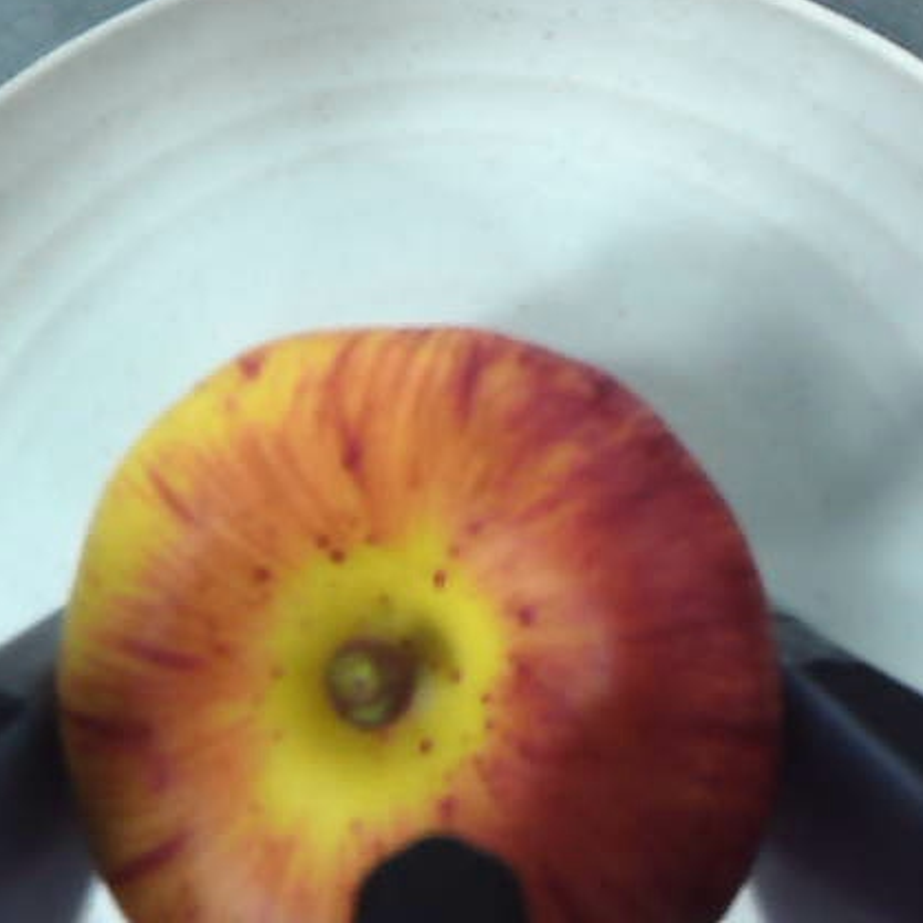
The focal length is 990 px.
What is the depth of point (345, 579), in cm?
8.5
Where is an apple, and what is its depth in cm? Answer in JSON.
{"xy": [414, 586], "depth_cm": 8.5}
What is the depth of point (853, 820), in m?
0.090
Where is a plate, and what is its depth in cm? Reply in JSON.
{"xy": [619, 155], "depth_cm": 14.3}
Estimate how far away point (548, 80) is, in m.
0.141
